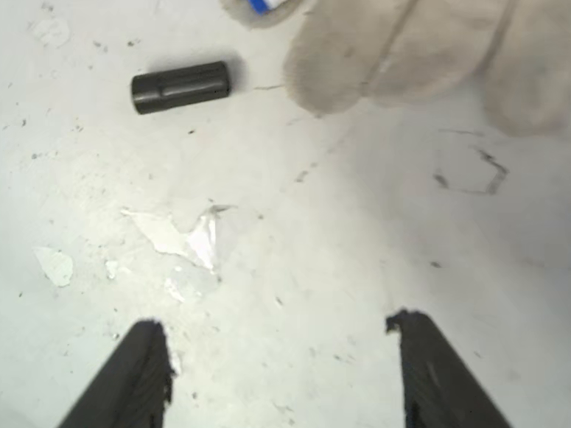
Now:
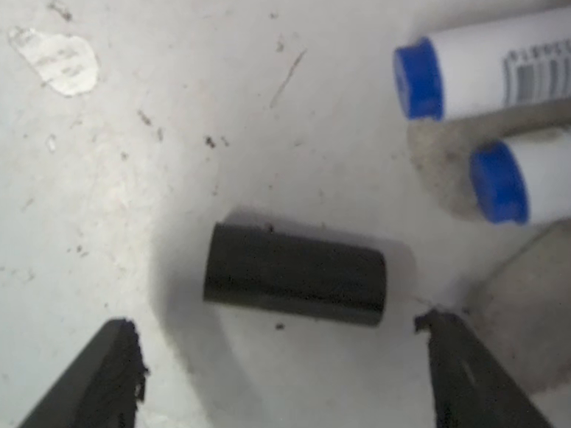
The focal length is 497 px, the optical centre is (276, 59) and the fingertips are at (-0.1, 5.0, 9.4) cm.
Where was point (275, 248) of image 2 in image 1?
[164, 77]
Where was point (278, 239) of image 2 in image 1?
[165, 73]
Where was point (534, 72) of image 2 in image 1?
out of view
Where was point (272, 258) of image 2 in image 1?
[164, 77]
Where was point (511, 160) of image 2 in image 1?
out of view
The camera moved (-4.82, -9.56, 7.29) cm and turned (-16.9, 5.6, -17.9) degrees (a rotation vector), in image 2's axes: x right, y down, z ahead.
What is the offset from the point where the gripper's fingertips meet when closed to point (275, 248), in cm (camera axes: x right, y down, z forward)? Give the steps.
Same point in image 1: (164, 77)
Lens distortion: small
Without the rotation = (164, 77) rotated by (16.9, -5.6, 17.9) degrees = (130, -119)
Parallax in y = -119 - 248 = -367 px
Pixels from centre = -119 - 59 = -178 px
Depth = (focal length * move down - pixels from centre * move ahead) / parallax = (497 * (-9.56) - (-178) * 7.29) / (-367) = (-4751.32 - (-1297.62)) / (-367) = -3453.7 / (-367) = 9.4 cm
Right of the camera: about 0.0 cm
Down from the camera: about 3.4 cm
Offset = (right, down, depth) - fingertips = (0.0, 3.4, 9.4) - (-0.1, 5.0, 9.4) = (0.1, -1.6, 0.0) cm
Between the fingers? maybe
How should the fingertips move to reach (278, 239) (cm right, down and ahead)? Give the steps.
Same point in image 1: (165, 73)
Lens distortion: small
Without the rotation = (165, 73) rotated by (16.9, -5.6, 17.9) degrees = (132, -123)
Parallax in y = -123 - 239 = -362 px
Pixels from centre = -123 - 59 = -182 px
Depth = (focal length * move down - pixels from centre * move ahead) / parallax = (497 * (-9.56) - (-182) * 7.29) / (-362) = (-4751.32 - (-1326.78)) / (-362) = -3424.54 / (-362) = 9.5 cm
Right of the camera: about 0.0 cm
Down from the camera: about 3.2 cm
Offset = (right, down, depth) - fingertips = (0.0, 3.2, 9.5) - (-0.1, 5.0, 9.4) = (0.1, -1.8, 0.1) cm
Between the fingers? maybe
